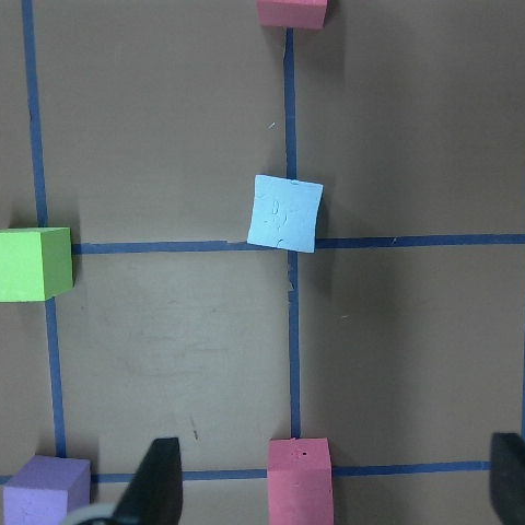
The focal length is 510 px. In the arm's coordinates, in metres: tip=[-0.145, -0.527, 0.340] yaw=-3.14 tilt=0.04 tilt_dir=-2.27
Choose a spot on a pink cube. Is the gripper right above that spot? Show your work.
Pink cube: pixel (301, 492)
Going straight down, the gripper lands at: (298, 294)
Offset right in the image ~ -0.002 m
Offset up in the image ~ -0.178 m
Image right, in the arm's axes = (cos(yaw), sin(yaw)) = (cos(-3.14), sin(-3.14)) = (-1.000, -0.002)
Image up, in the arm's axes = (-sin(yaw), cos(yaw)) = (0.002, -1.000)
Move = offset right * image right + offset up * image up = -0.002 * (-1.000, -0.002) + (-0.178) * (0.002, -1.000) = (0.002, 0.178) m
New position = tip + move = (-0.145, -0.527) + (0.002, 0.178) = (-0.143, -0.349) m
Length of the move = sqrt(0.002**2 + 0.178**2) = 0.178 m
Lined up (within 0.02 m)? 0.178 >= 0.02, so no
